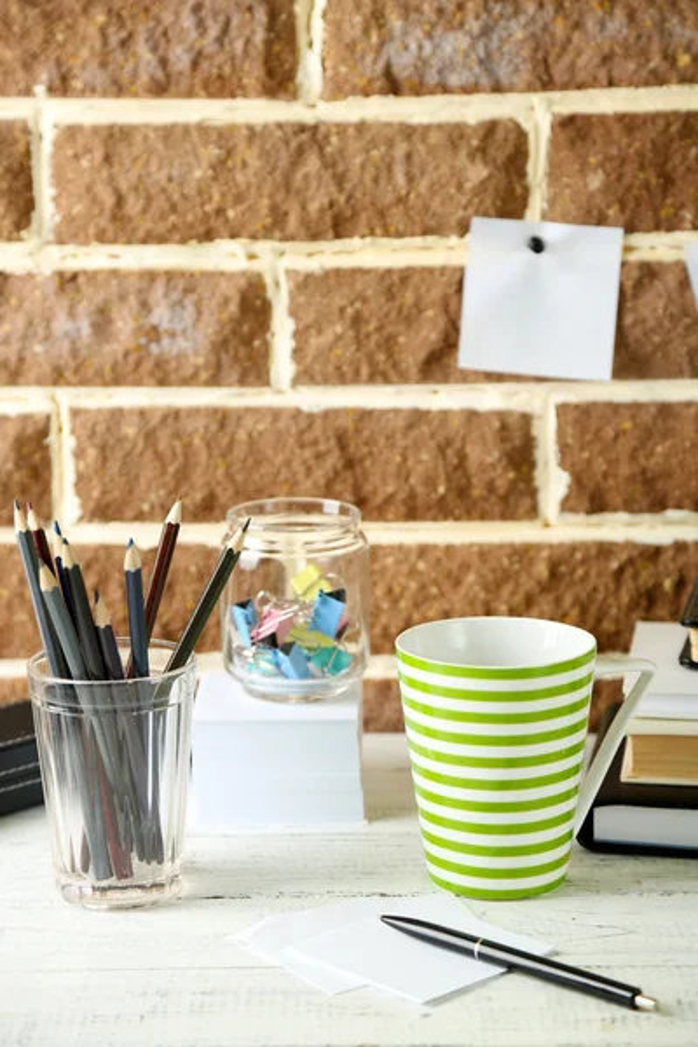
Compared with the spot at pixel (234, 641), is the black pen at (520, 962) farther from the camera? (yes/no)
no
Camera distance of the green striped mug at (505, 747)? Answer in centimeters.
~82.1 cm
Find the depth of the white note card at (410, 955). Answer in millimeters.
~784 mm
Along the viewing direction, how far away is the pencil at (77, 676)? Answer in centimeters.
~83.2 cm
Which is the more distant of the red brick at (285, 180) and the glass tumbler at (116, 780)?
the red brick
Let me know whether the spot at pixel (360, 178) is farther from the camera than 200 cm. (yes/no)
no
